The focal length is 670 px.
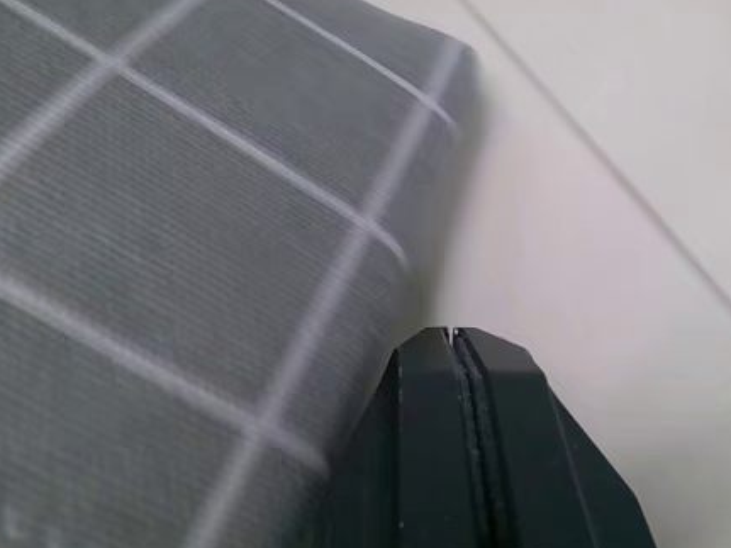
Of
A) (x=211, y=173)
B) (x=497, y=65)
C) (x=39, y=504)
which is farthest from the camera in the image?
(x=497, y=65)

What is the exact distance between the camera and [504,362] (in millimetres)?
75

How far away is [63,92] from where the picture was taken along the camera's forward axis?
0.288ft

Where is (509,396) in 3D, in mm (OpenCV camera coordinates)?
(15, 13, 69)

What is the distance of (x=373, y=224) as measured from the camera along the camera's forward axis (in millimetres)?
96

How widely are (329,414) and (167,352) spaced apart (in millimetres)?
20

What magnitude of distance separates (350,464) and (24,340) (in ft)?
0.117

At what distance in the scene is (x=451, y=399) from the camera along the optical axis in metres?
0.070

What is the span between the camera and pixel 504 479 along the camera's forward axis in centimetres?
6.1

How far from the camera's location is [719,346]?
0.450ft

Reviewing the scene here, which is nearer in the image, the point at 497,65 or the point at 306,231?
the point at 306,231

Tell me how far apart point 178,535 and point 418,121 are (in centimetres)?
7.8

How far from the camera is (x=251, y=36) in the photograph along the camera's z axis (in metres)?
0.111

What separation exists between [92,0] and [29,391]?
0.062 metres

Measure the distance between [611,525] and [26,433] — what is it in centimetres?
5.6

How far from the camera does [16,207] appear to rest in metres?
0.076

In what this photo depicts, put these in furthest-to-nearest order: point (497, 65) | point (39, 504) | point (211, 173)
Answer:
1. point (497, 65)
2. point (211, 173)
3. point (39, 504)

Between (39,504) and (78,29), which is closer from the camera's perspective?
(39,504)

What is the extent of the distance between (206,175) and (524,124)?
0.094 metres

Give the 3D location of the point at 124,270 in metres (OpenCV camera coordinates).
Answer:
(-0.027, 0.000, 0.076)

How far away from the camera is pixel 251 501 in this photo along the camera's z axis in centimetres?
6.8

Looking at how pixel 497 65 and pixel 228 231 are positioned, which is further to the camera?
pixel 497 65

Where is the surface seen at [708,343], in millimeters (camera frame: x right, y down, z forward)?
(72, 15, 137)
